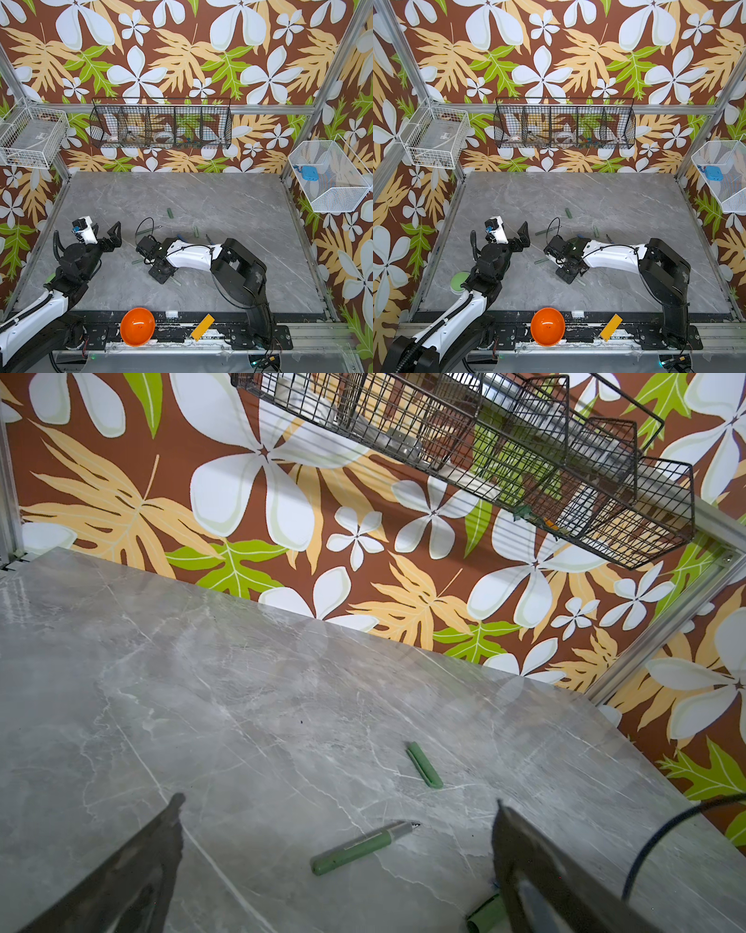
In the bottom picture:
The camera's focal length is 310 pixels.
Input: fingertips to the green pen cap at <422, 766> under 500 millimeters? Format: JSON
Output: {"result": true}
